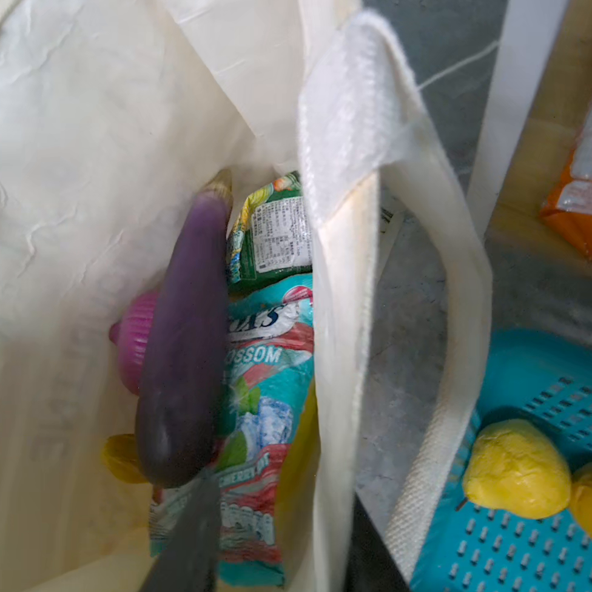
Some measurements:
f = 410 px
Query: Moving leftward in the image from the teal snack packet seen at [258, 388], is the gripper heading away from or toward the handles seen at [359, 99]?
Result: away from
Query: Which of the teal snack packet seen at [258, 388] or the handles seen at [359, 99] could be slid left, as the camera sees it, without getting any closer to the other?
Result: the teal snack packet
